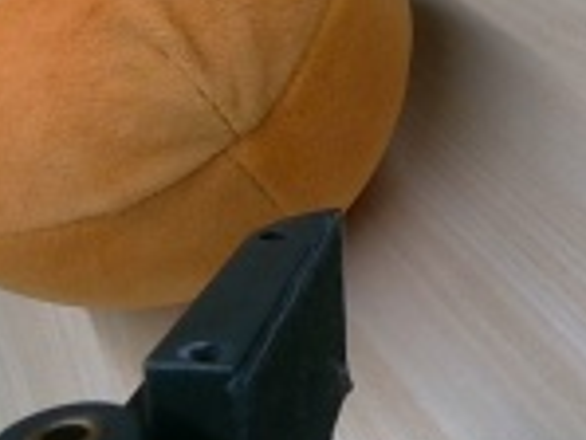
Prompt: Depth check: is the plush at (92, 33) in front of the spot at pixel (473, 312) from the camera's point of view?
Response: Yes.

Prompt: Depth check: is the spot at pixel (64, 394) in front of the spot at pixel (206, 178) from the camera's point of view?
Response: No.

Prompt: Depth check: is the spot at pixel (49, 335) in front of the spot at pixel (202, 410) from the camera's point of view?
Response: No.

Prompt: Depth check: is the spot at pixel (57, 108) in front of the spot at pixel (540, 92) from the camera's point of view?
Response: Yes.

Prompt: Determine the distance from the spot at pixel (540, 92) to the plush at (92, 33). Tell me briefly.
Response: Just about 11.4 centimetres.

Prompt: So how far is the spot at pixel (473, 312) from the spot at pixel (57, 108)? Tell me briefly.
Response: Around 9.2 centimetres, point to point.

